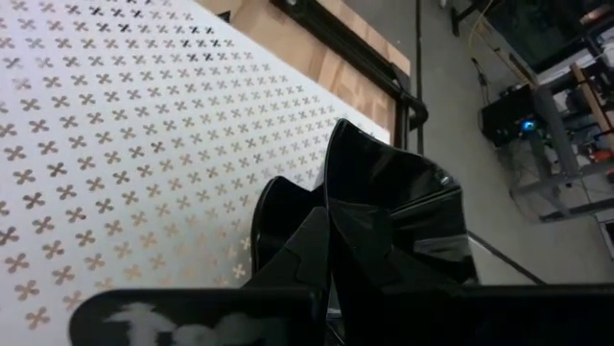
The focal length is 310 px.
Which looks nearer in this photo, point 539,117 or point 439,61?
point 539,117

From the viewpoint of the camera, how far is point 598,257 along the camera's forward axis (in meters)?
3.415

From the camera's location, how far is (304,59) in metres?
0.533

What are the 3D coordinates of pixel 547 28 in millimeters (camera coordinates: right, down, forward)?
(3203, -1885, 4105)

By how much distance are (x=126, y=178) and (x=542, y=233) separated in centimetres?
356.7

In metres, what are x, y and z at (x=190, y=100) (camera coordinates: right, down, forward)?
(-0.071, -0.043, 0.193)

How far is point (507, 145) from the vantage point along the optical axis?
3.072m

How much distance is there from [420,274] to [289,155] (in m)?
0.165

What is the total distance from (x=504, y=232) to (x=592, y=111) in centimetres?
128.2

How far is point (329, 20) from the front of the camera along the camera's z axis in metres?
0.594

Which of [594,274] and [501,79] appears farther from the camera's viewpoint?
[501,79]

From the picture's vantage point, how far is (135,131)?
0.544 ft

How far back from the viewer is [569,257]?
2.977m

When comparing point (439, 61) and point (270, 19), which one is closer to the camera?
point (270, 19)

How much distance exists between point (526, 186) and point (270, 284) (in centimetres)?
343.9

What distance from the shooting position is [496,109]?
310.0 cm

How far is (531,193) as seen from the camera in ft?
9.446
